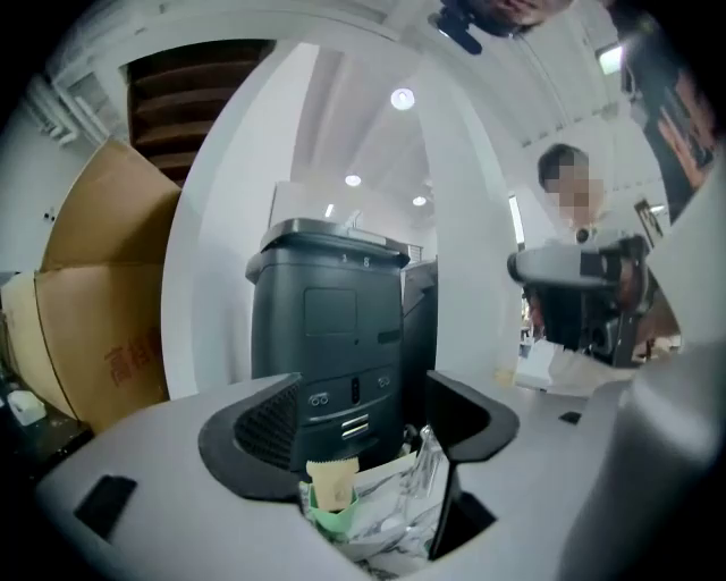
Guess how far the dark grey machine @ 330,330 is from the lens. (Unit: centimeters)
Its depth is about 47.2 centimeters.
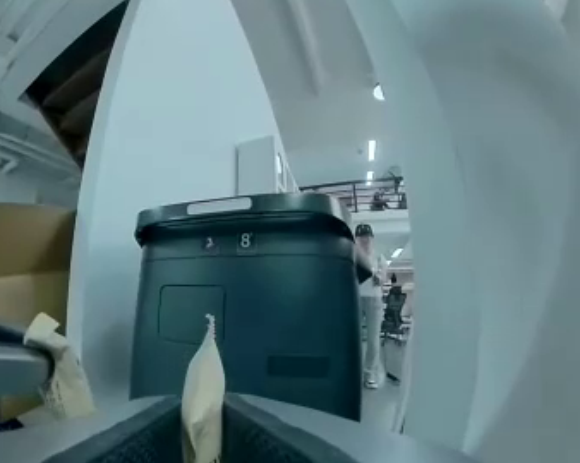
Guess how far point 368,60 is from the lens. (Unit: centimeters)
Its depth is about 374.0 centimeters.
